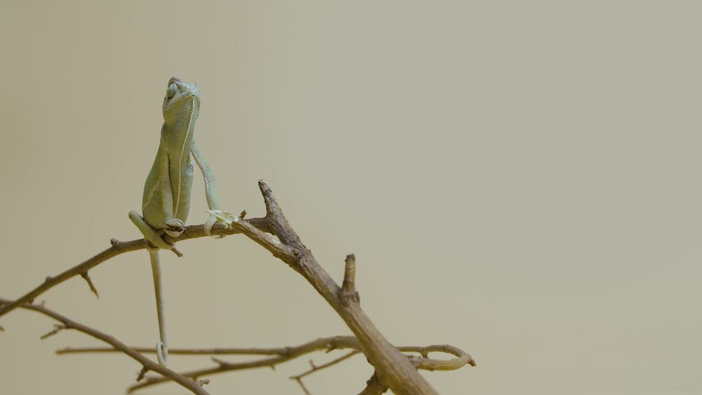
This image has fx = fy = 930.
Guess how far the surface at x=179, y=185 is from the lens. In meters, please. Close to 0.589 m.
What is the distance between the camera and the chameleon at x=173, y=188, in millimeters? Roughly 590 mm from the viewpoint.
